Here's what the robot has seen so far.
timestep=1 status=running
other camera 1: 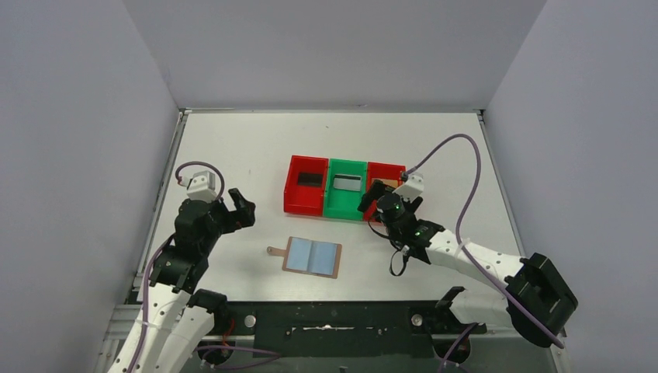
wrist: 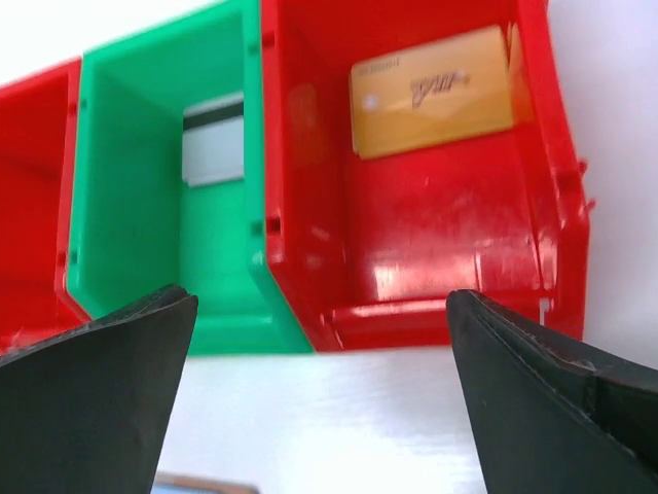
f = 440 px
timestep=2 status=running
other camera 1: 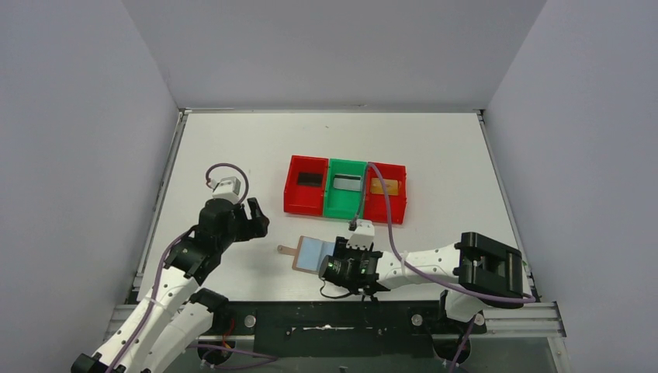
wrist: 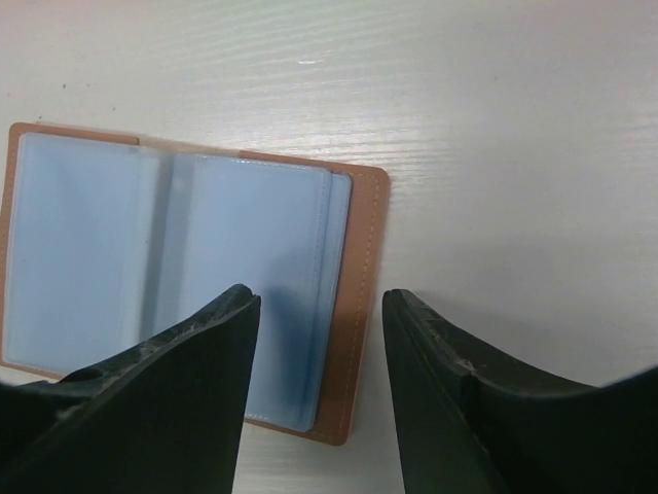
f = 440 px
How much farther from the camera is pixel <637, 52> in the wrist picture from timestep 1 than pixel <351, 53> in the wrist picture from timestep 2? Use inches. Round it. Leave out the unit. 2
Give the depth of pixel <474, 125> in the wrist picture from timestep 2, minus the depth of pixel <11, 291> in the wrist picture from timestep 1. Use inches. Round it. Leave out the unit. -6
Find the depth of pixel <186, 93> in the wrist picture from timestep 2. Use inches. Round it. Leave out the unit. 7
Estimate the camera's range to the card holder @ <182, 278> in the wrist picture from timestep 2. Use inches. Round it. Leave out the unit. 7
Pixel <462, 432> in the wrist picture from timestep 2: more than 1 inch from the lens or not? yes
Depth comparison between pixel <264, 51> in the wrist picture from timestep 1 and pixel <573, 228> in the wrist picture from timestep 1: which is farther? pixel <264, 51> in the wrist picture from timestep 1
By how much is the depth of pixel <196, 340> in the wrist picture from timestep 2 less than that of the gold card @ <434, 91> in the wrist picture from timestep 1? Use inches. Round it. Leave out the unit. 6
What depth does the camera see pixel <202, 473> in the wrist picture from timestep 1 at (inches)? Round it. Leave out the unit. 11
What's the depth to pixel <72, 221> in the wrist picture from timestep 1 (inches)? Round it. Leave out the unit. 9
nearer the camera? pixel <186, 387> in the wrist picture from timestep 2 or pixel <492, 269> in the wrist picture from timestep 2 pixel <186, 387> in the wrist picture from timestep 2
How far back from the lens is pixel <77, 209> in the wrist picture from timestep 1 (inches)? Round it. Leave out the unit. 9
